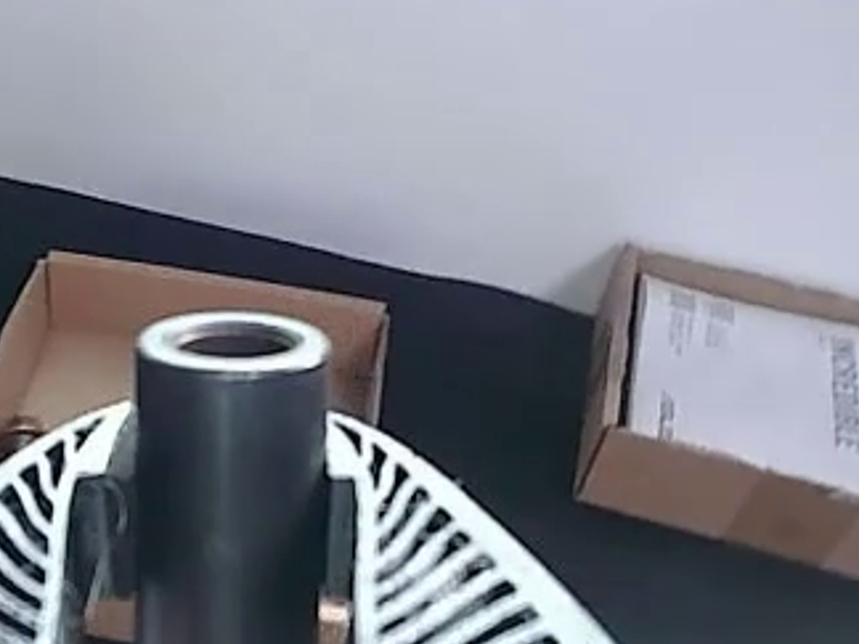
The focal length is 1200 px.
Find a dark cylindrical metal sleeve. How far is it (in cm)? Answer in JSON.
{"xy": [229, 475], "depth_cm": 11.8}
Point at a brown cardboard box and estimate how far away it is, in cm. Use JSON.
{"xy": [695, 488], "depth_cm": 48.5}
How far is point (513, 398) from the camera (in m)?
0.551
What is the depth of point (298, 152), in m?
0.576
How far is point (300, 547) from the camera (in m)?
0.122
